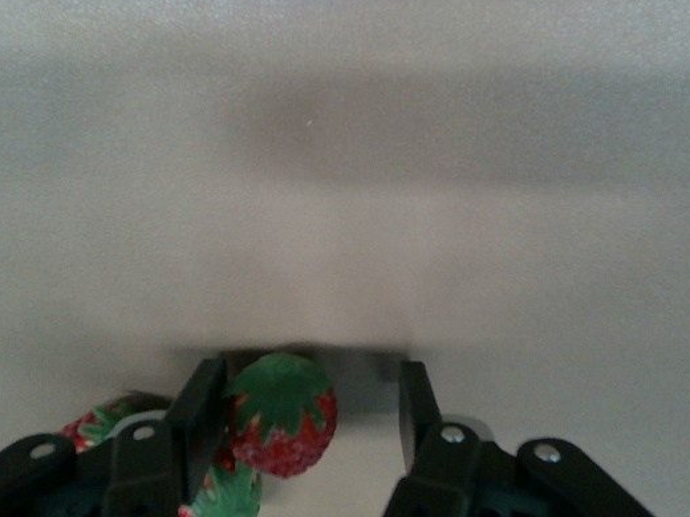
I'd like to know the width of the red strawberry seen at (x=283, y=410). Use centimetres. 2.9
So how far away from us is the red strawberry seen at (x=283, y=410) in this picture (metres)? 0.136
